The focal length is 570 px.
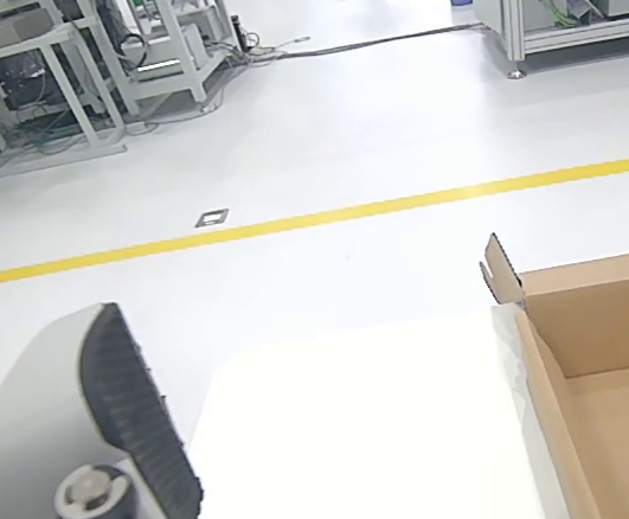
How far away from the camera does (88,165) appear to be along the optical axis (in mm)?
3435

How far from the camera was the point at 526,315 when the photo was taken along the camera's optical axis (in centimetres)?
36.8

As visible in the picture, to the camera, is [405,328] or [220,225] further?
[220,225]

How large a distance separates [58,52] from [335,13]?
2.183 m

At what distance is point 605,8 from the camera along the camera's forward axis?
2779 mm

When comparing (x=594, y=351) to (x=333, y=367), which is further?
(x=333, y=367)

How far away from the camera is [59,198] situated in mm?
3118

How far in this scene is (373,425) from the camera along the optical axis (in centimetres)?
39.3

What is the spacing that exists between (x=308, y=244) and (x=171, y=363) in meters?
0.642

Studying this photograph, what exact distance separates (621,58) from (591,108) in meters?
0.633

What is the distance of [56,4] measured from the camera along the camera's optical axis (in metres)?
3.730

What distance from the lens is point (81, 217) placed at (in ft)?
9.335

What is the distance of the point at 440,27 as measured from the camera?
3.910 m

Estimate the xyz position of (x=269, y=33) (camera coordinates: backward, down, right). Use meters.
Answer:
(-4.789, -1.760, -0.337)

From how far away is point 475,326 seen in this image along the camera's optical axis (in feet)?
1.471

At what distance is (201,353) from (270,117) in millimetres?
1913

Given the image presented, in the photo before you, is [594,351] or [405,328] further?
[405,328]

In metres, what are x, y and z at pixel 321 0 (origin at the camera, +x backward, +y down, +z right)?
(-5.314, -2.265, 0.077)

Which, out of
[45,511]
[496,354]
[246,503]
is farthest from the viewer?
[496,354]

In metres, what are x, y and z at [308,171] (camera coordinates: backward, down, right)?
(-2.618, -0.386, -0.020)

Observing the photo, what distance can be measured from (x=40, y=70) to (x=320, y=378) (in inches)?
156.85

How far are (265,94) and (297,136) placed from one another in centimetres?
85.0

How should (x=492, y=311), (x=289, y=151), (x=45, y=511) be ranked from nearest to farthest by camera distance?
(x=45, y=511) → (x=492, y=311) → (x=289, y=151)
